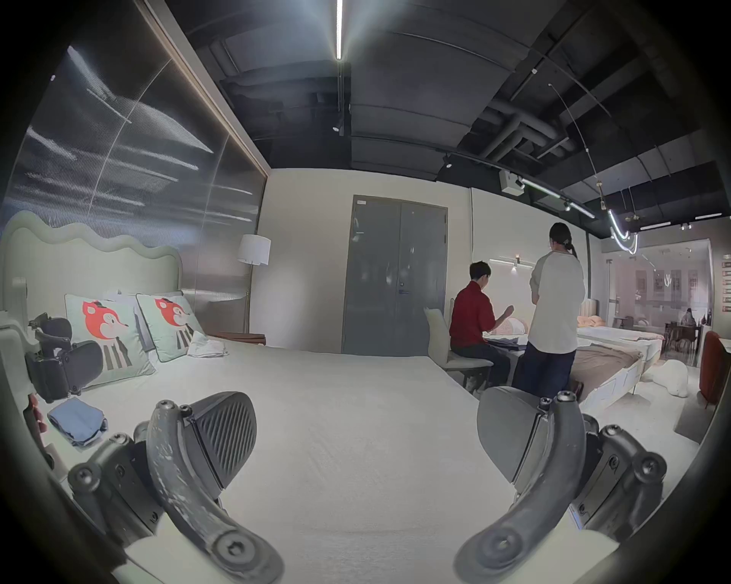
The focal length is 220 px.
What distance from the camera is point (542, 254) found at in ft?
10.080

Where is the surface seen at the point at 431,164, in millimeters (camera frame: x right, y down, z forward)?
(921, -1771, 2569)

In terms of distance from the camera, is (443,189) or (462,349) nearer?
(462,349)

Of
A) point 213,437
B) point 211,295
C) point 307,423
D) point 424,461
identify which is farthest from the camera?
point 211,295

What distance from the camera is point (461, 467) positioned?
0.381 meters

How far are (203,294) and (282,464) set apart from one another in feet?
6.494

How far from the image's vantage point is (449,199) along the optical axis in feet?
9.839

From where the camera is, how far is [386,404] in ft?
2.400

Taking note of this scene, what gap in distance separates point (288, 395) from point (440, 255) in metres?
2.806

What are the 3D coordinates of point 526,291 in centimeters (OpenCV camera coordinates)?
(275.5, -0.9, 303.6)

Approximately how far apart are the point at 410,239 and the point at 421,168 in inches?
42.38

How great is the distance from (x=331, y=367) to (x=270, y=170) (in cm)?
311.2

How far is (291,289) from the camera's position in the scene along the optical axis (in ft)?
9.256

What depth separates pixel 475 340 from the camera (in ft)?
5.277

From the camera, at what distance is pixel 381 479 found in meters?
0.361

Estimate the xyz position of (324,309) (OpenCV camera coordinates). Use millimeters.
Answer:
(-543, 228, 2868)

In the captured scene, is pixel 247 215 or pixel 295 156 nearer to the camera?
pixel 247 215

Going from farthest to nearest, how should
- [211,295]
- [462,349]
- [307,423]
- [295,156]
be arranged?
[295,156]
[211,295]
[462,349]
[307,423]

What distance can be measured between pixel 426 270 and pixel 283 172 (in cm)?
260.5

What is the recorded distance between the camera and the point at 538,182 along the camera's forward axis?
7.089 feet

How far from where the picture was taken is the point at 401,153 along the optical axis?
240.8 cm

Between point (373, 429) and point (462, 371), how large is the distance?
1.195 m

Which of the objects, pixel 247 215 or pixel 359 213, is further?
pixel 359 213
